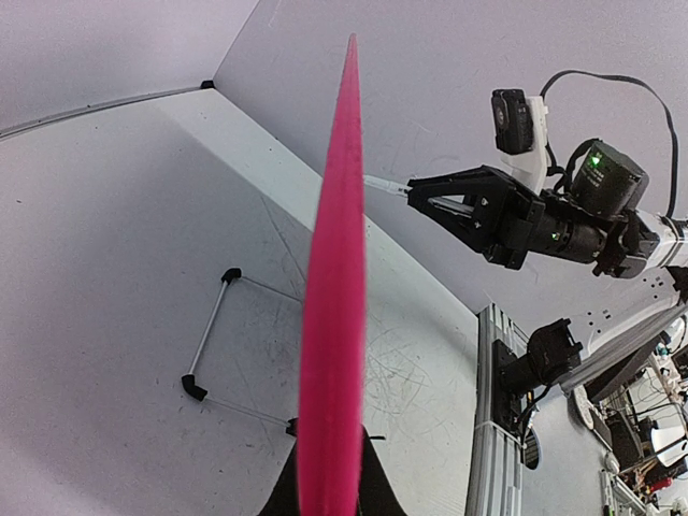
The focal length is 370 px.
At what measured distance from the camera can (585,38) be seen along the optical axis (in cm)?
43.9

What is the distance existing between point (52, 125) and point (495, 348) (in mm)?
775

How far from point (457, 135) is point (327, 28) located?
30.4cm

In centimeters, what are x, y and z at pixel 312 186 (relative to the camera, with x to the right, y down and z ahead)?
(-3.9, -11.3, 62.8)

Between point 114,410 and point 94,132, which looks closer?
point 114,410

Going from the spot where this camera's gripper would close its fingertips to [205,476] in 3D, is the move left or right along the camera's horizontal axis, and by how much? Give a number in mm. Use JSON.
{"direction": "left", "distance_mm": 101}

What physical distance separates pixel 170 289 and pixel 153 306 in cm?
2.9

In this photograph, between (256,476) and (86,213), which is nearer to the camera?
(256,476)

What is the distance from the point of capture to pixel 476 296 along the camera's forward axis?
715 millimetres

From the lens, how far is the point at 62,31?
0.298 meters

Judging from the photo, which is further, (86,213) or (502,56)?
(502,56)

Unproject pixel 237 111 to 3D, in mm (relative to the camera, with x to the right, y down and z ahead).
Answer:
(-186, -267, 647)

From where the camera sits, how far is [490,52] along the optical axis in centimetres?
51.1

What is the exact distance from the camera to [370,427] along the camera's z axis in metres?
0.366

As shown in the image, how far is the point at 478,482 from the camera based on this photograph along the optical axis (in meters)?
0.389

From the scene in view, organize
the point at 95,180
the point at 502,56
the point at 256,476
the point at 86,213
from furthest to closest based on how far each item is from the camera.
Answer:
1. the point at 502,56
2. the point at 95,180
3. the point at 86,213
4. the point at 256,476

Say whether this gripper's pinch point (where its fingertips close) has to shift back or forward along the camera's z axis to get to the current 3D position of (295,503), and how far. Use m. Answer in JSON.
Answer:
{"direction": "back", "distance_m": 0.034}

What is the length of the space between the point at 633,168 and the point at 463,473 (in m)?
0.403

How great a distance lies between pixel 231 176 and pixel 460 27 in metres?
0.447

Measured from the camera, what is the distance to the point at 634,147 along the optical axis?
1.579ft

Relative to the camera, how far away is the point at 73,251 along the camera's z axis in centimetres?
28.4

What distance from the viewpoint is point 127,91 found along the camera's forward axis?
1.581 ft

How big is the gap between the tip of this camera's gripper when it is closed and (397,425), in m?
0.340

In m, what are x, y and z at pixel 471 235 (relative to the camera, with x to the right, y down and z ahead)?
(0.119, -0.013, 0.303)

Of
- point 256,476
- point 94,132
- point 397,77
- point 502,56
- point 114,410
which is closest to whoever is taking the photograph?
point 114,410

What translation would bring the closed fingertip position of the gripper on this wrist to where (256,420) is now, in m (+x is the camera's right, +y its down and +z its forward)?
(-0.070, 0.099, 0.204)

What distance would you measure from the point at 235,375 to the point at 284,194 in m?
0.318
